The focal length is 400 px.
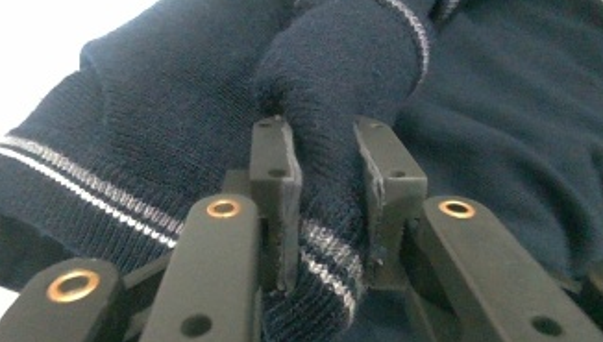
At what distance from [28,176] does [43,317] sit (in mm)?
70

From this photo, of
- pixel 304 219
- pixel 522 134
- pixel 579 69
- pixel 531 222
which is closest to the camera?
pixel 304 219

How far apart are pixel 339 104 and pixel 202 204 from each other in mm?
55

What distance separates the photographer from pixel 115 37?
0.145 metres

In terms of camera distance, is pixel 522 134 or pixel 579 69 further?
pixel 579 69

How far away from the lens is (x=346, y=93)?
0.123m

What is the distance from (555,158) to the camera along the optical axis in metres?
0.222

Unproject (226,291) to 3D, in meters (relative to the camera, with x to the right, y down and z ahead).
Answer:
(-0.011, 0.018, 0.060)

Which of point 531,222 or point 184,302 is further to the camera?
point 531,222

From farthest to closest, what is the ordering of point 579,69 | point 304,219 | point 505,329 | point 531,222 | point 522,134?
point 579,69
point 522,134
point 531,222
point 304,219
point 505,329

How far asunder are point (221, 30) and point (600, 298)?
14.3 centimetres

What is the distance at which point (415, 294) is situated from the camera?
8.2 centimetres

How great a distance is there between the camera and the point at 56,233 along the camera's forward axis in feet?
0.343

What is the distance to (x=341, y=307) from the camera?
91 millimetres

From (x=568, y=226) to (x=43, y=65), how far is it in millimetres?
287

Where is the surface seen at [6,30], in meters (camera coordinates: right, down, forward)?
(-0.165, -0.079, 0.220)

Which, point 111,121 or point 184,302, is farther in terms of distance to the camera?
point 111,121

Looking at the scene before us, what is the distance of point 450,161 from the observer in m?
0.198

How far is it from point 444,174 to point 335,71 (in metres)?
0.099

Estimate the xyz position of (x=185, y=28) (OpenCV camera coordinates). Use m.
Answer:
(-0.044, -0.054, 0.152)

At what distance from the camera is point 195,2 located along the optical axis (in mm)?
162

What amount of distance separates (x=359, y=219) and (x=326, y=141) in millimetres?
23

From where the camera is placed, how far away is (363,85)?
0.131m
